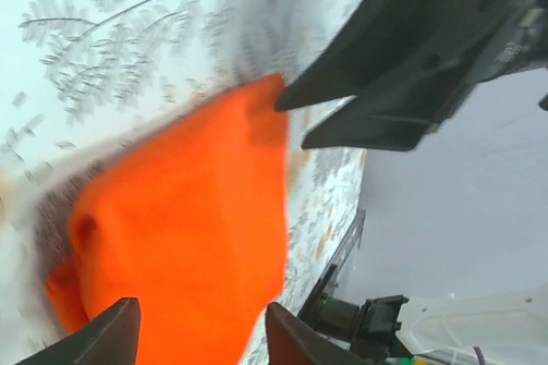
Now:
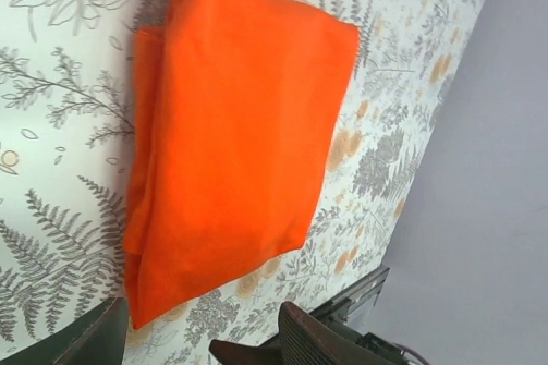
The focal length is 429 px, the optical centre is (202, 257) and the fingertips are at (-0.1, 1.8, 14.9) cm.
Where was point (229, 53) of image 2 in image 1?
[155, 243]
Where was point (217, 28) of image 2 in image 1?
[135, 241]
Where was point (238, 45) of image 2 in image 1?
[161, 225]
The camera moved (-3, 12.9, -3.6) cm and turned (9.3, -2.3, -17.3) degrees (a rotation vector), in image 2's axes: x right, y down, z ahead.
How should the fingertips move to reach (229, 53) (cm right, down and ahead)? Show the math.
Same point in image 1: (155, 243)
Lens distortion: small
Without the rotation = (155, 243) rotated by (-9.3, 2.3, 17.3) degrees = (168, 301)
Parallax in y = 301 - 53 = 248 px
Pixels from centre = 301 - 257 = 44 px
Depth = (focal length * move down - pixels from centre * move ahead) / parallax = (429 * 12.9 - 44 * (-3.6)) / 248 = (5534.1 - (-158.4)) / 248 = 5692.5 / 248 = 23.0 cm
Right of the camera = (x - centre x) * depth / focal length = (229 - 202) * 23.0 / 429 = 1.4 cm
Down from the camera = (y - centre y) * depth / focal length = (53 - 257) * 23.0 / 429 = -10.9 cm
Offset = (right, down, depth) - fingertips = (1.4, -10.9, 23.0) - (-0.1, 1.8, 14.9) = (1.5, -12.7, 8.1) cm
Between the fingers? no
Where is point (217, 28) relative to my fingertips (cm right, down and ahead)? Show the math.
Same point in image 1: (135, 241)
Lens distortion: small
Without the rotation = (135, 241) rotated by (-9.3, 2.3, 17.3) degrees = (149, 293)
Parallax in y = 293 - 28 = 265 px
Pixels from centre = 293 - 257 = 36 px
Depth = (focal length * move down - pixels from centre * move ahead) / parallax = (429 * 12.9 - 36 * (-3.6)) / 265 = (5534.1 - (-129.6)) / 265 = 5663.7 / 265 = 21.4 cm
Right of the camera = (x - centre x) * depth / focal length = (217 - 202) * 21.4 / 429 = 0.7 cm
Down from the camera = (y - centre y) * depth / focal length = (28 - 257) * 21.4 / 429 = -11.4 cm
Offset = (right, down, depth) - fingertips = (0.7, -11.4, 21.4) - (-0.1, 1.8, 14.9) = (0.8, -13.2, 6.5) cm
Between the fingers? no
